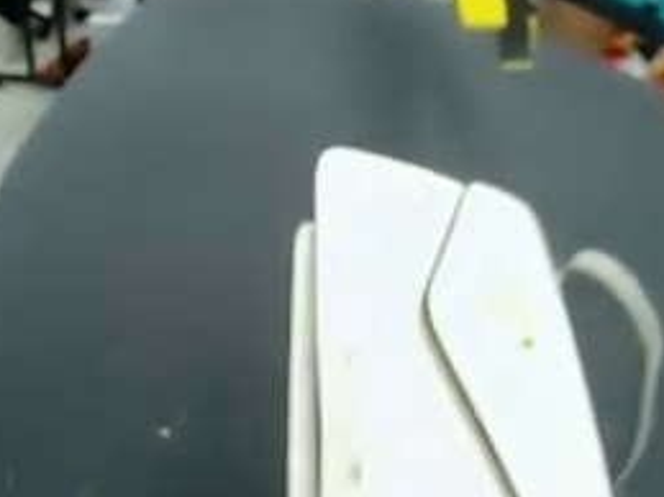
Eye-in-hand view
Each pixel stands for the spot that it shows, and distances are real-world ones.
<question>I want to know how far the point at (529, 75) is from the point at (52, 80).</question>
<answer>Around 172.2 cm.</answer>
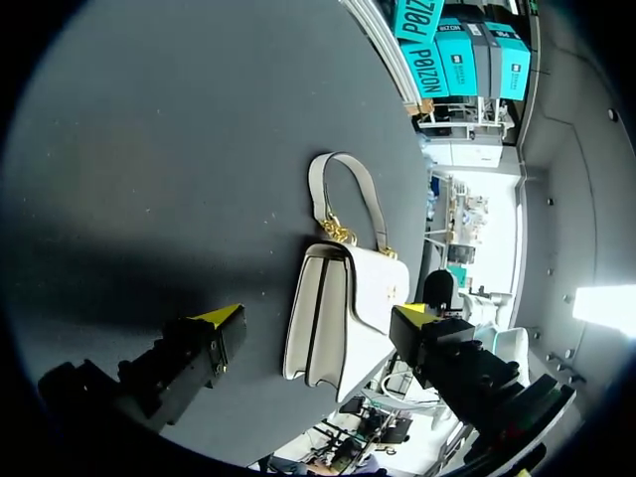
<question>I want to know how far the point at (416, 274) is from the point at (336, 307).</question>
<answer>Around 60.7 cm.</answer>
